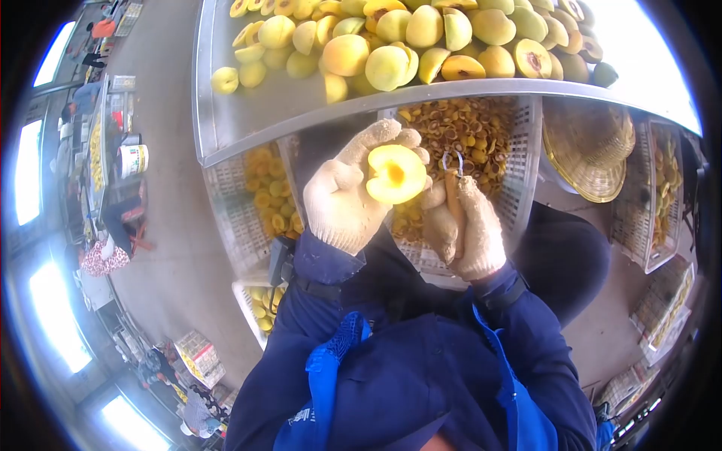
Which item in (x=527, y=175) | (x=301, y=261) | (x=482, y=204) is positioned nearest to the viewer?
(x=482, y=204)

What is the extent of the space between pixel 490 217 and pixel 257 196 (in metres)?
0.755

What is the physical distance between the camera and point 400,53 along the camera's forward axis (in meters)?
0.228

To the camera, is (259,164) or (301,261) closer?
(301,261)

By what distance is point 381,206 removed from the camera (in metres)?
0.282

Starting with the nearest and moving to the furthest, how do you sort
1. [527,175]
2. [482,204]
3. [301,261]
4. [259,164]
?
[482,204], [301,261], [527,175], [259,164]

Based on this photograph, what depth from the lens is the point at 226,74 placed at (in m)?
0.334

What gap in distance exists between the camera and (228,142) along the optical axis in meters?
0.432

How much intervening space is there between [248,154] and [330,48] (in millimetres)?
692

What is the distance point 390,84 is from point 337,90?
8.2 cm

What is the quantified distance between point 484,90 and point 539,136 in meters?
0.238

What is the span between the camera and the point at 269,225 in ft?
2.724

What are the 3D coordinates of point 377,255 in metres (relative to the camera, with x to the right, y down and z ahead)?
(0.035, 0.069, 0.479)

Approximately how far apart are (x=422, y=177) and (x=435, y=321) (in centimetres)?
18.9

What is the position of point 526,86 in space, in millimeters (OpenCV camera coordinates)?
(230, -188, 217)

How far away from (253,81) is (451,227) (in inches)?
17.47

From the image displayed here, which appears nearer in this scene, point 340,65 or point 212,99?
point 340,65

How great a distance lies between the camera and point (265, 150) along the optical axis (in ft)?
2.529

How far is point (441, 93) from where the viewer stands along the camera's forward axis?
257 millimetres

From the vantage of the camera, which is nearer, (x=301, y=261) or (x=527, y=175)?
(x=301, y=261)

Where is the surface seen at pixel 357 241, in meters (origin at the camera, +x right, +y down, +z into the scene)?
(-0.003, 0.023, 0.272)

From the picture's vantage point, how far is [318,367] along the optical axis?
217mm

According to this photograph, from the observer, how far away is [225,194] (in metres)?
0.710
